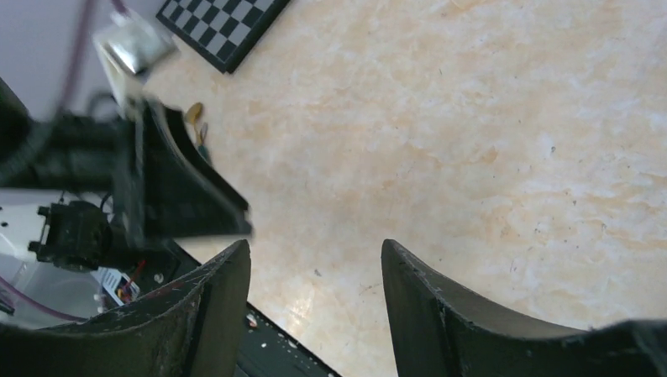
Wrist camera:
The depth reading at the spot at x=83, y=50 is 68.3 cm.
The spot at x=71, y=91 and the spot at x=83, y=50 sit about 8.1 cm from each other.
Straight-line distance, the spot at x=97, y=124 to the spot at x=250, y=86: 34.0 cm.
